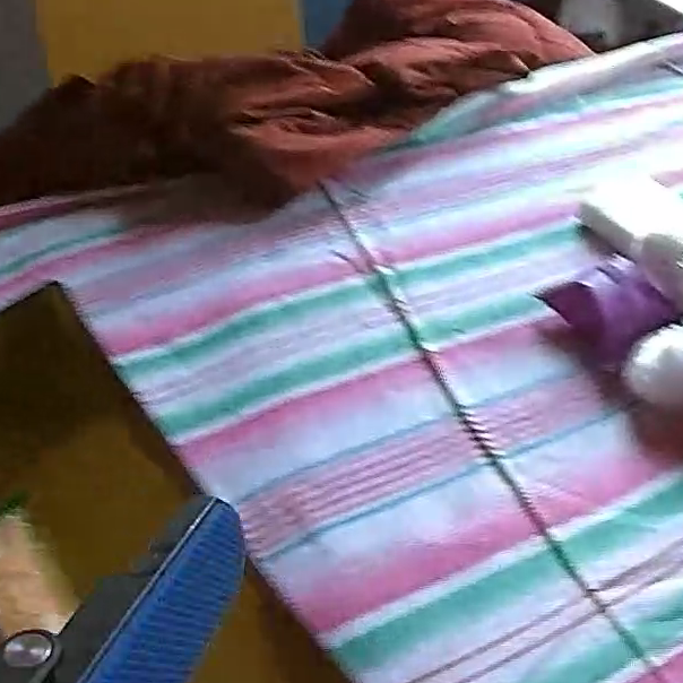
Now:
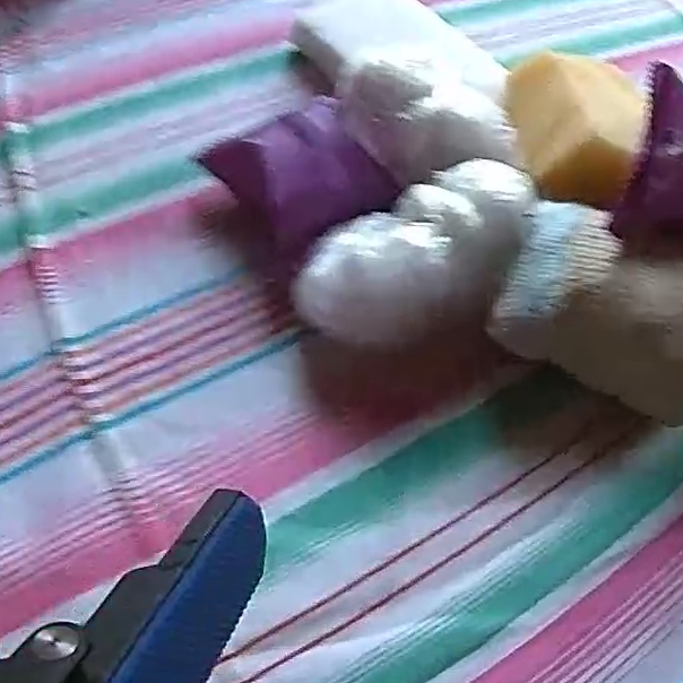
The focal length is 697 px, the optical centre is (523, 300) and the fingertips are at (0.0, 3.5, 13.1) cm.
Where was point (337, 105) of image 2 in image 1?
[632, 260]
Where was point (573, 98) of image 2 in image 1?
out of view
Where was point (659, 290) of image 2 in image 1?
out of view
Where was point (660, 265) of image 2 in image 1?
out of view
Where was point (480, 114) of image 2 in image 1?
out of view
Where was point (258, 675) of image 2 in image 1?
[617, 601]
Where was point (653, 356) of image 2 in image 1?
out of view
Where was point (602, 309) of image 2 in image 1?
out of view
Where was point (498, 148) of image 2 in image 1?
out of view
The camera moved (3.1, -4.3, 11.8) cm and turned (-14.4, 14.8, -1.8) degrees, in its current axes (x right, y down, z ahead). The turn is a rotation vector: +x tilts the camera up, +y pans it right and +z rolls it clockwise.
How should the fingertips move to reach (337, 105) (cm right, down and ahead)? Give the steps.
Match in image 1: (632, 260)
Lens distortion: too large to triangulate
Depth ≈ 22.8 cm
Right of the camera ≈ -6.4 cm
Down from the camera ≈ -6.7 cm
From the fingertips = (right, down, depth) − fingertips = (-6.4, -6.7, 22.8) − (0.0, 3.5, 13.1) = (-6.4, -10.2, 9.7) cm
Is that point where the fingertips would close? no
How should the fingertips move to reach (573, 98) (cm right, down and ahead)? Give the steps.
Match in image 1: out of view, so can't triangulate
Depth ≈ 23.4 cm
Right of the camera ≈ 1.7 cm
Down from the camera ≈ -7.0 cm
From the fingertips = (right, down, depth) − fingertips = (1.7, -7.0, 23.4) − (0.0, 3.5, 13.1) = (1.7, -10.5, 10.3) cm
Is that point where the fingertips would close? no
